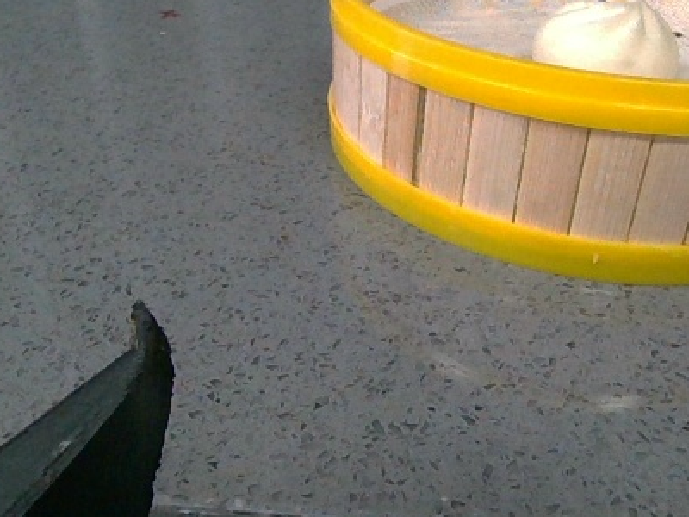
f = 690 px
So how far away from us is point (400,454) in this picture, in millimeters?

About 167 mm.

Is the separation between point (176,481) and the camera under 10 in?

Yes.

